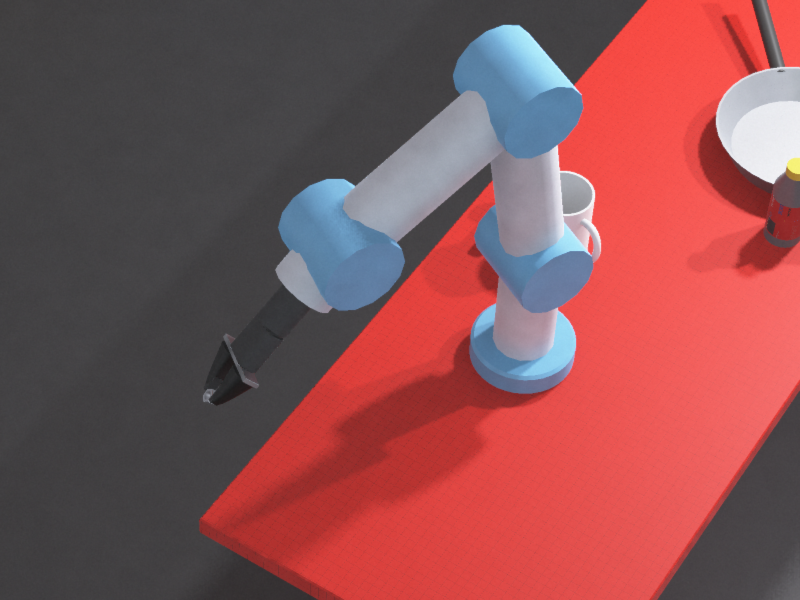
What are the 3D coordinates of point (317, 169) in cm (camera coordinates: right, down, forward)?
(-14.7, -23.3, 412.9)

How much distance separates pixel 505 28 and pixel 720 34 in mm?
875

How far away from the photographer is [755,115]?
3.248 m

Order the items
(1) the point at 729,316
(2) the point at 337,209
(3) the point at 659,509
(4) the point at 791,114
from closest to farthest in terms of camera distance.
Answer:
1. (2) the point at 337,209
2. (3) the point at 659,509
3. (1) the point at 729,316
4. (4) the point at 791,114

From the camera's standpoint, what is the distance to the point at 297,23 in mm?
4374

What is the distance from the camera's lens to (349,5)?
173.67 inches

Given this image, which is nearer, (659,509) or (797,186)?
(659,509)

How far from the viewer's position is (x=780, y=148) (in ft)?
10.522

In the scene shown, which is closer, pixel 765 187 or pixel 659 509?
pixel 659 509

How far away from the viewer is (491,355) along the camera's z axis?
2909 millimetres

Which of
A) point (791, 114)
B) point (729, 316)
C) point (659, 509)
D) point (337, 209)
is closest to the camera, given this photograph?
point (337, 209)

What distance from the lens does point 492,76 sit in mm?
2529

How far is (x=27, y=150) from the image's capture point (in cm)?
413.5

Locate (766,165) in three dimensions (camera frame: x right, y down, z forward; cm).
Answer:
(50.5, -18.5, 318.5)

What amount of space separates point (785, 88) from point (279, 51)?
1.321 metres

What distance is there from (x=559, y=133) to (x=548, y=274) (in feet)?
0.800

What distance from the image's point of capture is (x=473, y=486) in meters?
2.820

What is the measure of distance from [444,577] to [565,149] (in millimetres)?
731

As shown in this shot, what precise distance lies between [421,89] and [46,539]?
46.28 inches

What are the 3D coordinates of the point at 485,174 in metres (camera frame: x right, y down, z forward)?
(0.153, -0.224, 4.135)

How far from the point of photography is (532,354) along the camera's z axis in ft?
9.507

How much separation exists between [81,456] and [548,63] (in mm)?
1437

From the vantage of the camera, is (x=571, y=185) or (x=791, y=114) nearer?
(x=571, y=185)
